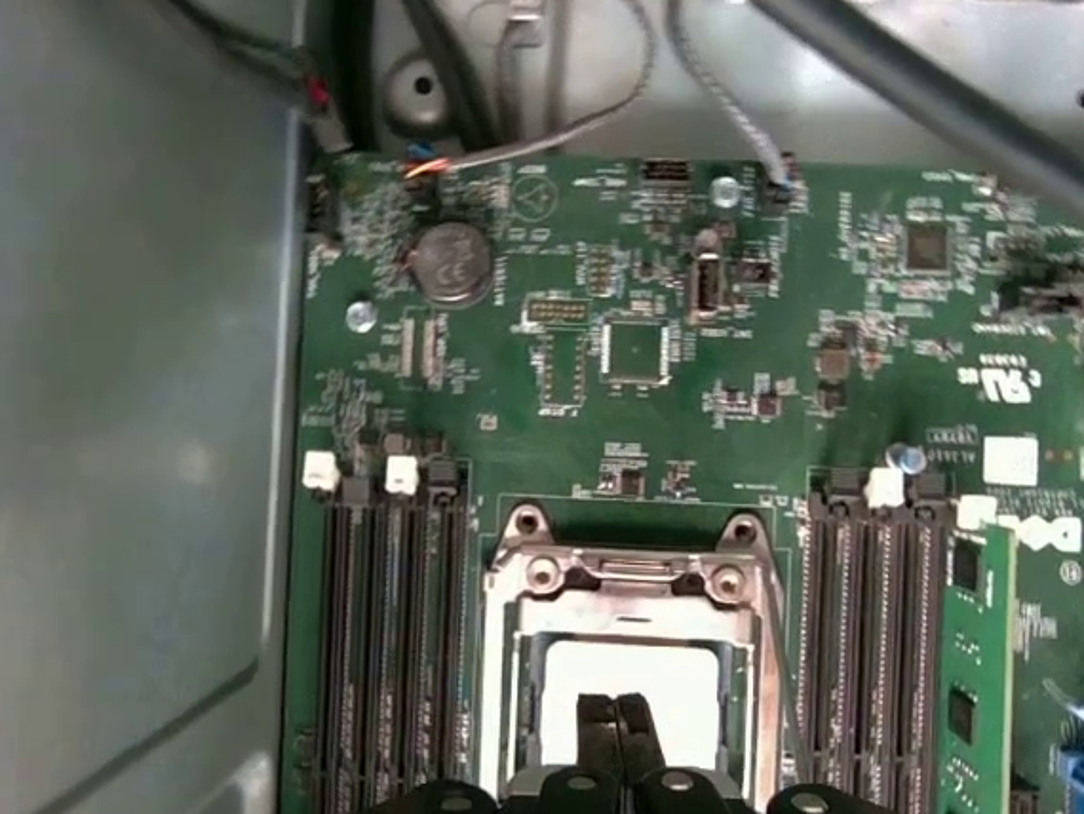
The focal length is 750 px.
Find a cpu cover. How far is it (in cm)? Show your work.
Position in the image: (630, 586)
Edges: (482, 648), (784, 661)
Apparent span = sqrt((784 - 482)**2 + (661 - 648)**2) = 302 px
True span ~ 7.7 cm
Depth = focal length * true span / apparent span = 750 * 7.7 / 302 = 19.1 cm
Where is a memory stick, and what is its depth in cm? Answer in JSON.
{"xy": [978, 691], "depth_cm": 16.7}
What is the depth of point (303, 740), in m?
0.197
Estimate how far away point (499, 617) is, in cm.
19.4
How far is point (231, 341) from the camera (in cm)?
17.0
